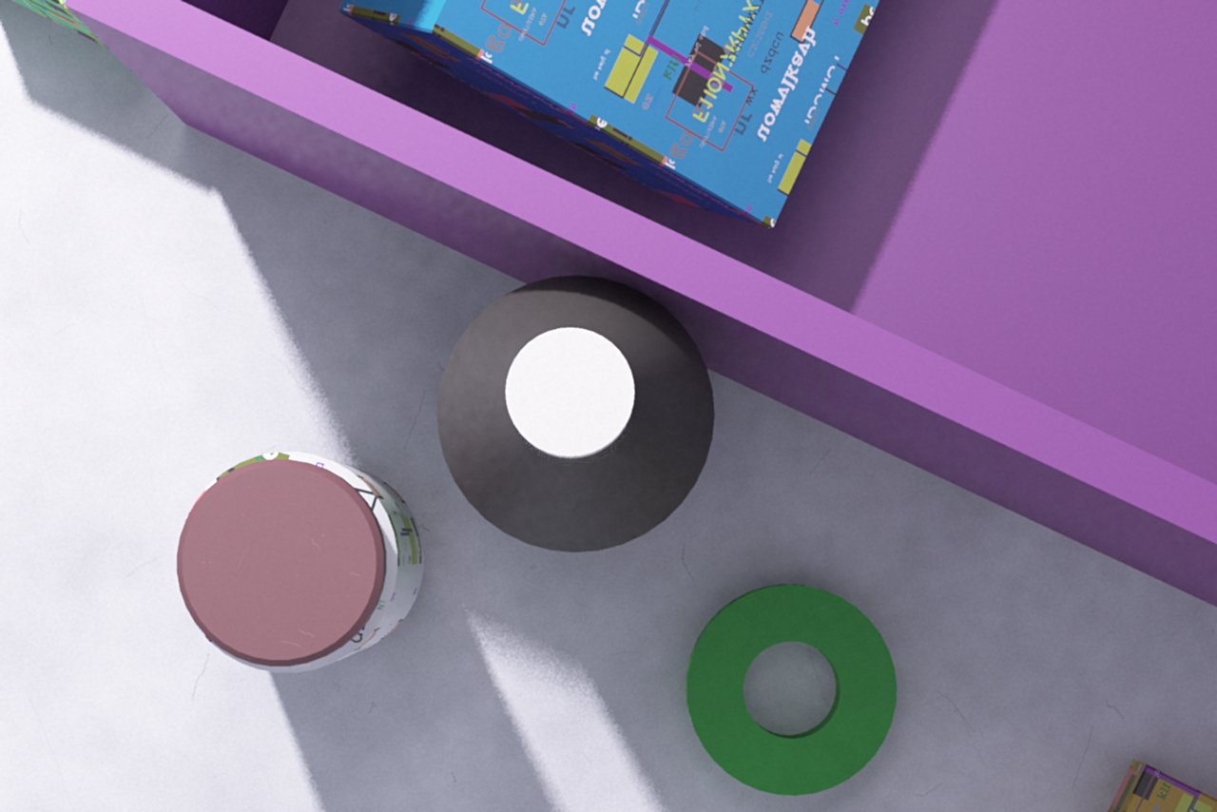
Need depth of the jar seen at <298, 561> from the camera.
82.9 cm.
Range to the bottle seen at <575, 414>?
67.8 cm.
Estimate how far the jar seen at <298, 561> lies from the bottle seen at <575, 414> in the physical scene.
17.7 cm.
How far are the spot at pixel <874, 696> and the spot at pixel <1126, 391> from each other?
13.5 cm.
Depth to the spot at pixel <683, 145>, please.
90.5 cm.
How far does the spot at pixel <614, 388> lie from the point of view of this shot?
67.8 cm.
